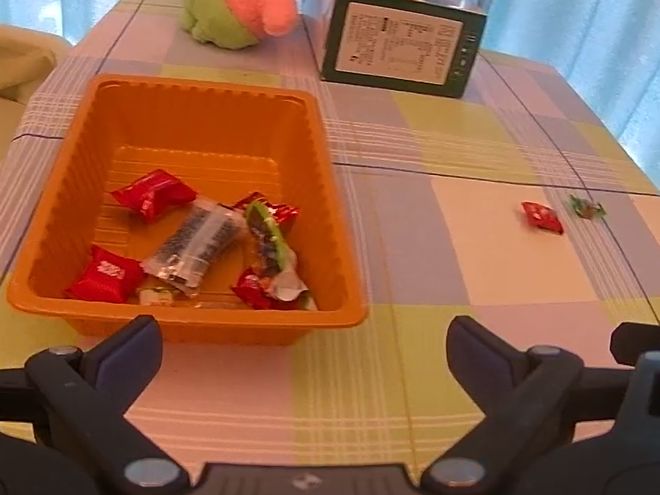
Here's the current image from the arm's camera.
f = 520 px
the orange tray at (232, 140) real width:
8 inches
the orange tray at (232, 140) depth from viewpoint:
20 inches
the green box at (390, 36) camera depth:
25 inches
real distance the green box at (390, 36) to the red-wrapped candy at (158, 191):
15 inches
